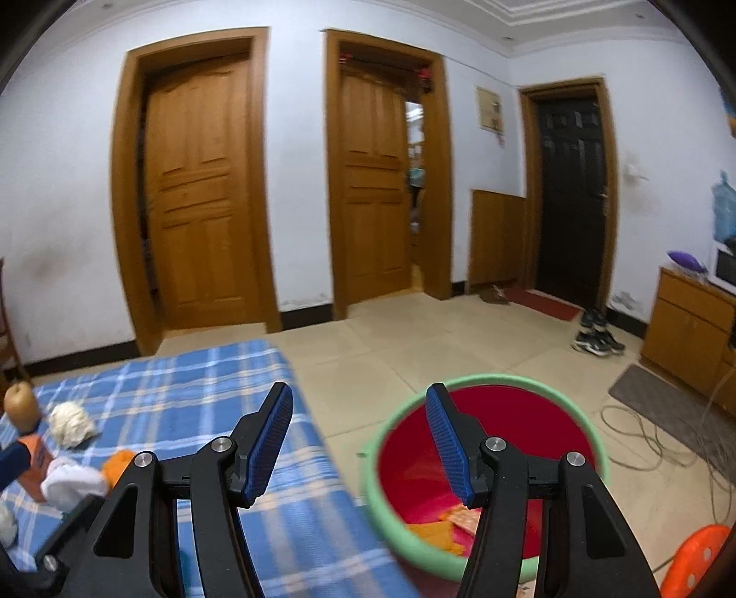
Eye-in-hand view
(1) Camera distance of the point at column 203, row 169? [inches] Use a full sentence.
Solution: The camera is separated from the point at column 203, row 169 by 58.2 inches.
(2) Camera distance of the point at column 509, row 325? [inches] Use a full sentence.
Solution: The camera is separated from the point at column 509, row 325 by 67.5 inches.
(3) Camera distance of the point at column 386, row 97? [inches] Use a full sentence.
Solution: The camera is separated from the point at column 386, row 97 by 71.9 inches.
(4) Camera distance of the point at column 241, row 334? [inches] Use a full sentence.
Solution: The camera is separated from the point at column 241, row 334 by 68.5 inches.
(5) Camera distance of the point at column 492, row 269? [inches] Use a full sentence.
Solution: The camera is separated from the point at column 492, row 269 by 91.7 inches.
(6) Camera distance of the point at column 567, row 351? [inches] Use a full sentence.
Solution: The camera is separated from the point at column 567, row 351 by 52.3 inches.
